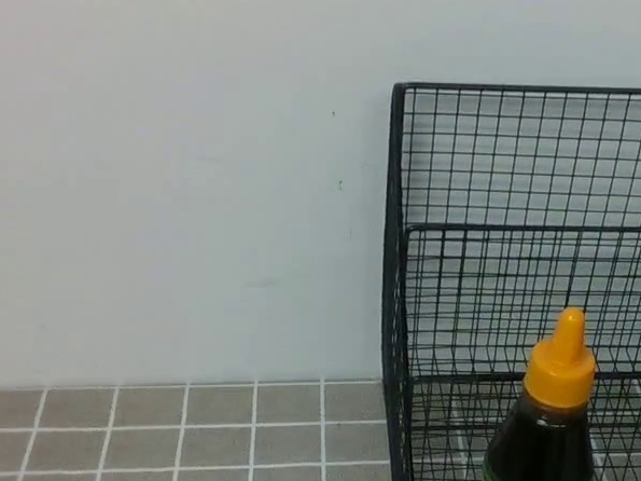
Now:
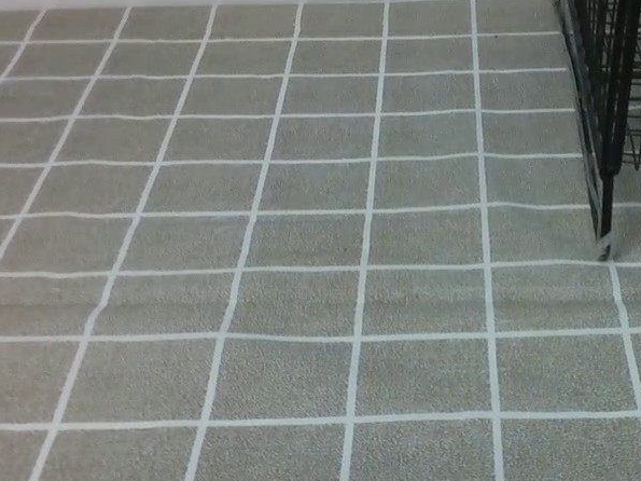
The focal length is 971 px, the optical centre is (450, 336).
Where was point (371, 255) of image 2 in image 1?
out of view
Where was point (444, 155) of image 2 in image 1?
out of view
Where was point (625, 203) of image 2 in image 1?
out of view
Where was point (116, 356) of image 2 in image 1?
out of view
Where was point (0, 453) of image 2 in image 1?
out of view
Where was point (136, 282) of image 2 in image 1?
out of view
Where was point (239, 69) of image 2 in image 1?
[139, 461]
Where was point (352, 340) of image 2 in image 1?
out of view
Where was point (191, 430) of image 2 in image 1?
out of view
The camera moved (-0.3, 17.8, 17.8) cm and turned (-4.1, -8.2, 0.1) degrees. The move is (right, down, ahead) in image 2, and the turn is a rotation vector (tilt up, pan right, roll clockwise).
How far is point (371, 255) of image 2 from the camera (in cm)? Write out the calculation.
In image 1: out of view, so can't triangulate
Depth by eye ≈ 39.4 cm
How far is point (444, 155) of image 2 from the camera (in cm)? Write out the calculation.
In image 1: out of view, so can't triangulate
Depth by eye ≈ 44.9 cm
